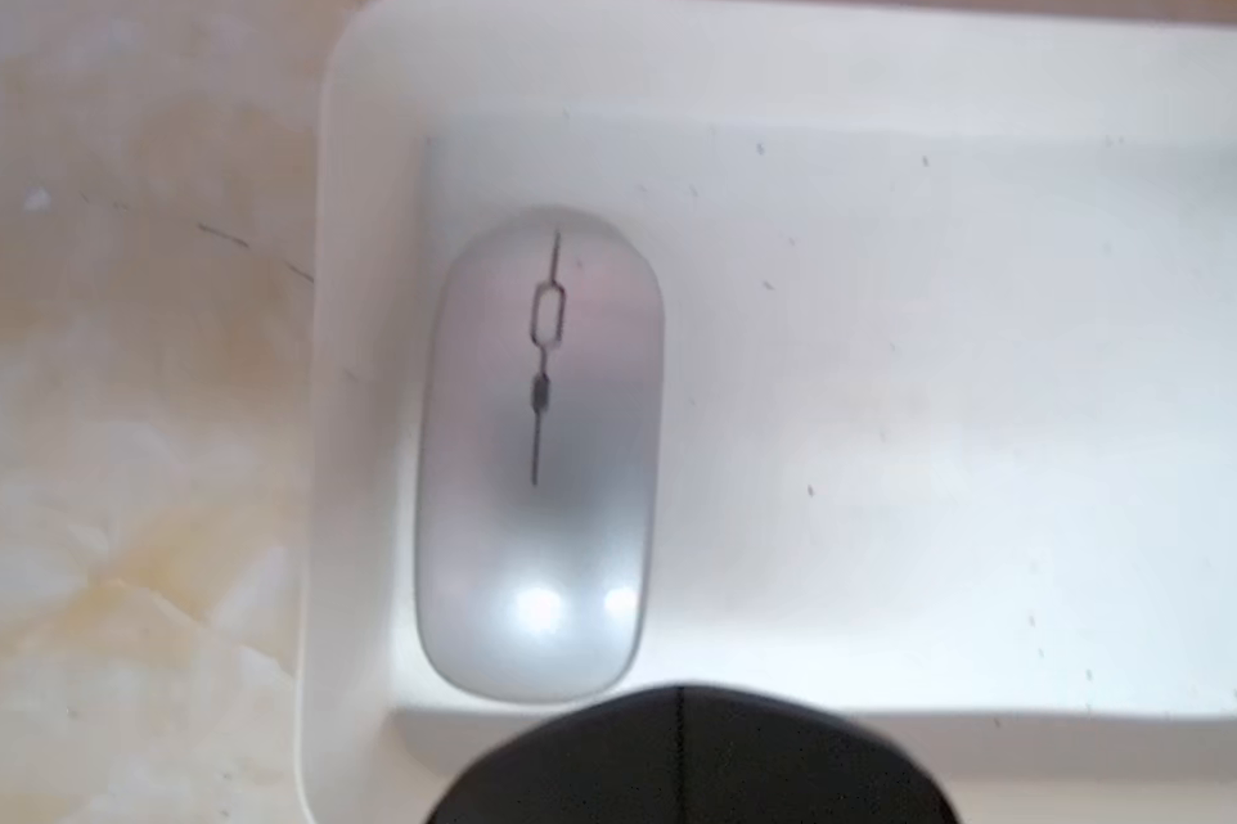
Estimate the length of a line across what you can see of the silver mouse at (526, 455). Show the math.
True size ≈ 5.5 cm
Opposite edges: (421, 448), (655, 464)
Apparent size = √((655 - 421)² + (464 - 448)²) = 235 px
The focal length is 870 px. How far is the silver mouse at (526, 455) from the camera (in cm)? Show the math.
Depth = focal length × true size / apparent size = 870 × 5.5 / 235 = 20.4 cm
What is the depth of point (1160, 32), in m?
0.208
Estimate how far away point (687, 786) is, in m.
0.081
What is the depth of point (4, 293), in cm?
22.3
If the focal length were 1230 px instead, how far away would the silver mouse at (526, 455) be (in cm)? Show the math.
Depth = focal length × true size / apparent size = 1230 × 5.5 / 235 = 28.8 cm
